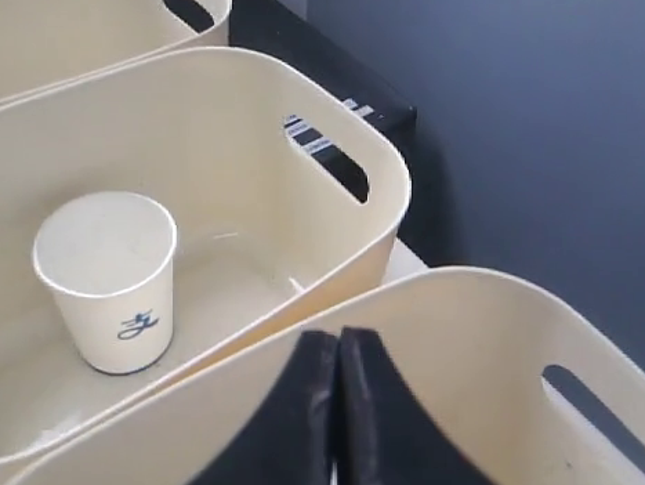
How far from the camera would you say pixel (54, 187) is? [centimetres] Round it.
38
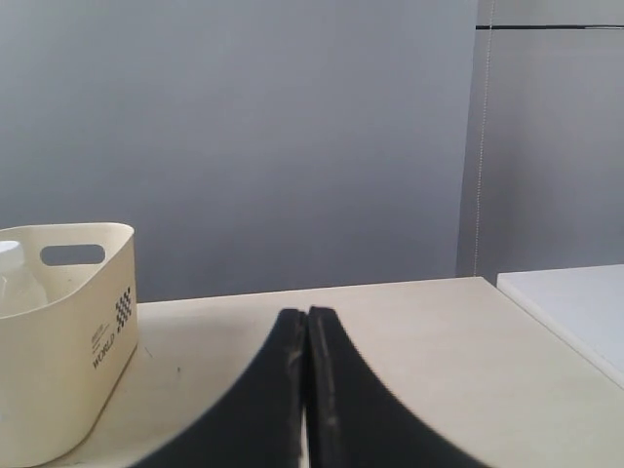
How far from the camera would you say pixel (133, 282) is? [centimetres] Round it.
55
